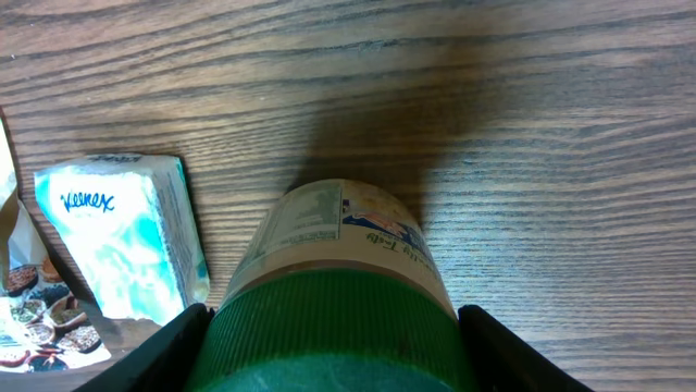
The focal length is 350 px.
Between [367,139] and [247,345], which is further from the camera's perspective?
[367,139]

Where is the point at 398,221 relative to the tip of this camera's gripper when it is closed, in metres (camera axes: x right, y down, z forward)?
(0.017, -0.026, 0.015)

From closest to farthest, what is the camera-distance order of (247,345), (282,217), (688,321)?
(247,345), (282,217), (688,321)

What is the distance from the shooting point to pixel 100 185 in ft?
0.424

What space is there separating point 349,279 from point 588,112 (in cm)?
9.2

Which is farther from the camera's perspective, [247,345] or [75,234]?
[75,234]

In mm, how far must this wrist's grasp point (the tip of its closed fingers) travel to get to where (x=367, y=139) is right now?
64

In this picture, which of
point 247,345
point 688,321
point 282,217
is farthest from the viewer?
point 688,321

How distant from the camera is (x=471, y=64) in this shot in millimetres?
109

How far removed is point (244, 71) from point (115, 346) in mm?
212

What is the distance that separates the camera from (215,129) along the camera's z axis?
138 millimetres

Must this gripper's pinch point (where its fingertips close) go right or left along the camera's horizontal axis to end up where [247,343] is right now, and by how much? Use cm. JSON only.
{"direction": "left", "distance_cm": 1.7}

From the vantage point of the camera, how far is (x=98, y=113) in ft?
0.480

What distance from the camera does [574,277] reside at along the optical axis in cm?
13.5

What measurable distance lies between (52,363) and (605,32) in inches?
12.06

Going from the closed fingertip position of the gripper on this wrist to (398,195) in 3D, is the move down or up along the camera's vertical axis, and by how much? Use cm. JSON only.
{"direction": "up", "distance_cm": 3.4}

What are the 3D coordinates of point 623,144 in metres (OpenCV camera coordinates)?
(0.088, -0.016, 0.110)

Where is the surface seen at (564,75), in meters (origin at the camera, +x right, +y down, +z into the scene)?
(0.066, -0.036, 0.105)

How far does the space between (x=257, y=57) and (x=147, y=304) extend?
0.113 m

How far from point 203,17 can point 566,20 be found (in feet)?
0.371

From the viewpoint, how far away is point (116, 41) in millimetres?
130

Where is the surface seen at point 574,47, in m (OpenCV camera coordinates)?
(0.067, -0.042, 0.101)

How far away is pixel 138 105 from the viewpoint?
140 millimetres

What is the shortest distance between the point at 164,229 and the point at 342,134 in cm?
7.8

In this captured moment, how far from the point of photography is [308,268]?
77mm

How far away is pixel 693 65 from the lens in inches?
3.83

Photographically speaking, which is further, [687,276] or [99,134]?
[99,134]
